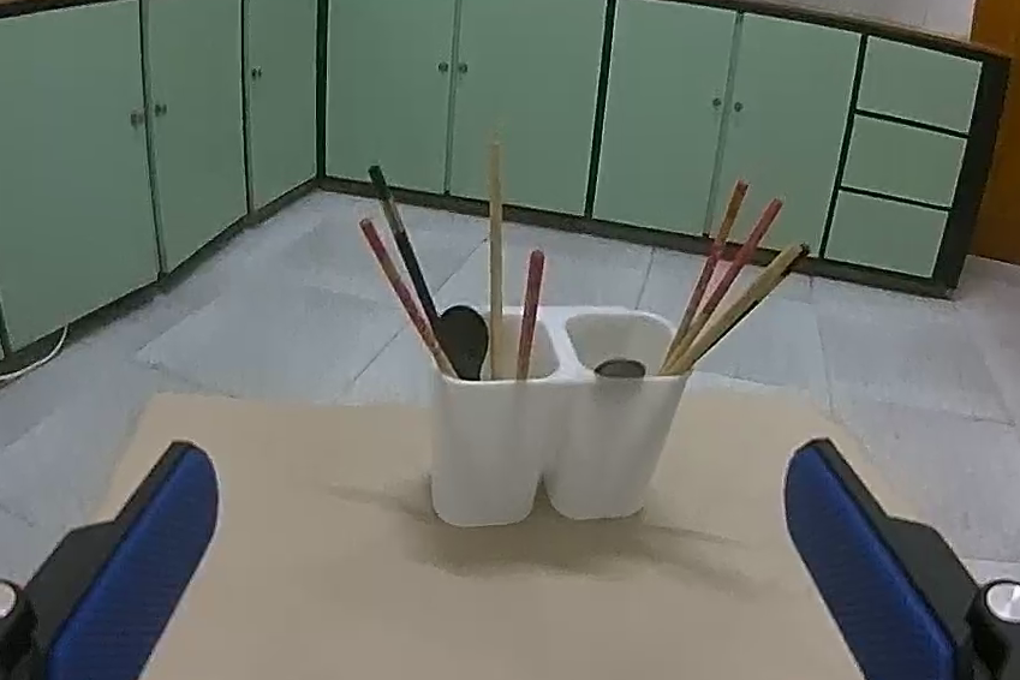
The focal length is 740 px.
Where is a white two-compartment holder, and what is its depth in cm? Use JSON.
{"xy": [580, 433], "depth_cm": 42.0}
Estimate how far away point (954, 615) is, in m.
0.07
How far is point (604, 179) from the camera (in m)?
2.23
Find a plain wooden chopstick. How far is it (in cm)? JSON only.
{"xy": [781, 264], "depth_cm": 36.5}
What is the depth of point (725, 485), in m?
0.49
